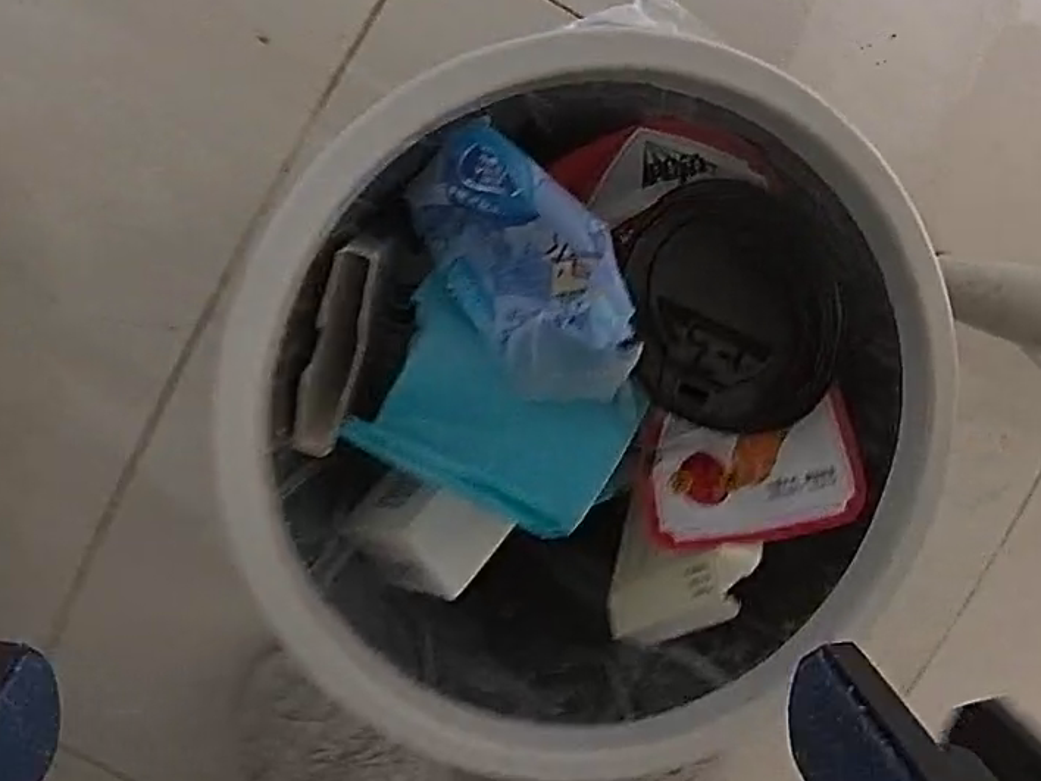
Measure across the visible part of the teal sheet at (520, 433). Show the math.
Real span: about 8.0 cm
Opposite edges: (402, 369), (610, 482)
Apparent span = sqrt((610 - 402)^2 + (482 - 369)^2) = 237 px
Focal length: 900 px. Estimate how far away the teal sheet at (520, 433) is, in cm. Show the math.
Depth = focal length * real span / apparent span = 900 * 8.0 / 237 = 30.4 cm
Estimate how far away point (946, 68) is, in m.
0.51
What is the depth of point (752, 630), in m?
0.32
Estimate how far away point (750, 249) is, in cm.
30.2
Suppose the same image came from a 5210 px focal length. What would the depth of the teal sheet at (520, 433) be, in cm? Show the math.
Depth = focal length * real span / apparent span = 5210 * 8.0 / 237 = 175.9 cm
